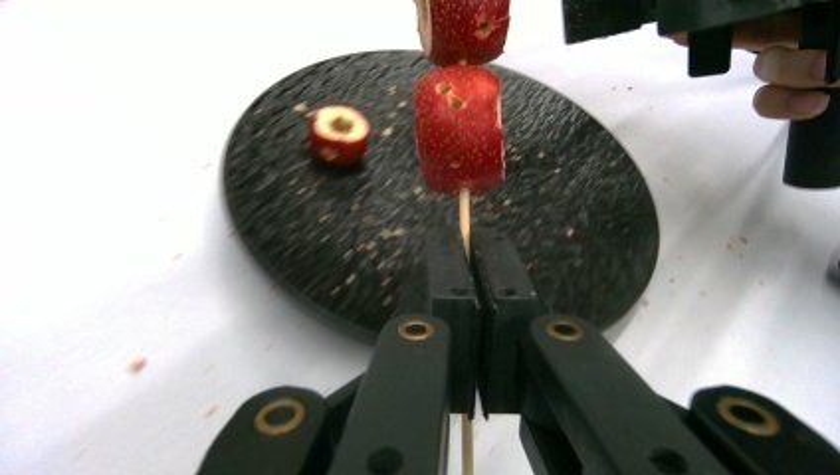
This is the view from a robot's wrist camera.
Determine the physical width of the pale core. No need to be exact. -> 0.03 m.
From the camera, how far is the pale core? No need to be exact. -> 0.20 m.
Estimate the real-world distance between the pale core located at (339, 135) and the round black textured plate located at (553, 228). No need to be exact. -> 0.11 m.
